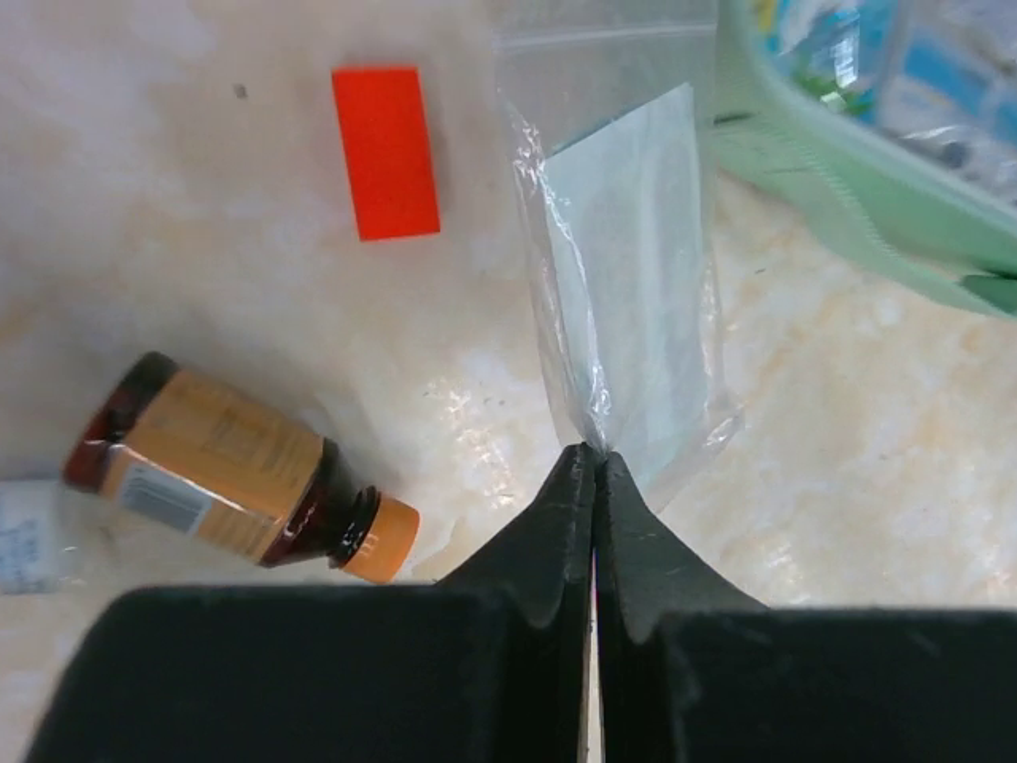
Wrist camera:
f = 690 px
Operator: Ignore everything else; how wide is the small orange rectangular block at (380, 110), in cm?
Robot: 2.4 cm
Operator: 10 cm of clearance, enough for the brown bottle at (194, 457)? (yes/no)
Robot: Yes
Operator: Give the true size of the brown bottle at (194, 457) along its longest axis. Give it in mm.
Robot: 99 mm
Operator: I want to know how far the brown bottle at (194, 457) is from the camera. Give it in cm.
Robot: 19.2 cm
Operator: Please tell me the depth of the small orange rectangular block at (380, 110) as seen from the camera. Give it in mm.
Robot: 204 mm
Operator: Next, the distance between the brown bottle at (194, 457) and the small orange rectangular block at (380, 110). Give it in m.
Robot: 0.114 m
